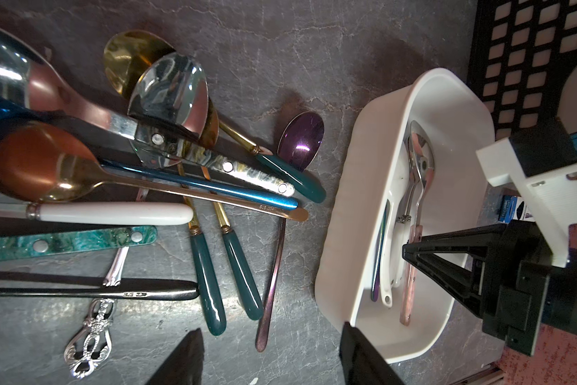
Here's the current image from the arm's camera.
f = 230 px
Operator check: the white storage box at <350, 203> left or right of TCP? -> Right.
Estimate how far the pink-handled spoon at <406, 296> sits to the left or right of the gripper tips. Answer in inches. -> Right: 6.4 inches.
